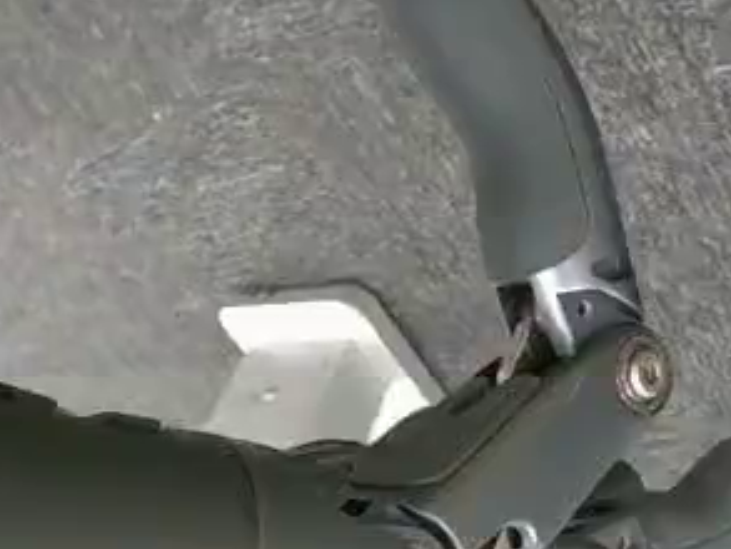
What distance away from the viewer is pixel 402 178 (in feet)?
3.550

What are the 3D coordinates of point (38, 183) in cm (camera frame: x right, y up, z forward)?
(-39.3, 11.2, 144.0)

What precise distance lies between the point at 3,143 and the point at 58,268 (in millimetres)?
223

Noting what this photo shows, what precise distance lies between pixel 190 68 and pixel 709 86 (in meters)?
0.569

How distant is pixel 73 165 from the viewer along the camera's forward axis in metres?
1.366

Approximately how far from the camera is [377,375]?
1305 mm

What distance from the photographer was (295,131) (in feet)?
3.657

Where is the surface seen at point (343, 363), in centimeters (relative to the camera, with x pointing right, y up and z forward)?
(-2.1, -10.6, 132.1)

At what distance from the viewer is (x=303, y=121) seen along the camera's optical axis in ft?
3.595

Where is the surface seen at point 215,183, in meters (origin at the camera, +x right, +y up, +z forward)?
(-0.158, 0.100, 1.250)

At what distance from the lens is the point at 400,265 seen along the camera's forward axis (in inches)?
46.88

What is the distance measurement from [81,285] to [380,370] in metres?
0.493

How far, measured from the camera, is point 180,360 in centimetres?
160.7

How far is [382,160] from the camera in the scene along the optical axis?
1082 millimetres

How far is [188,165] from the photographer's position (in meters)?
1.249
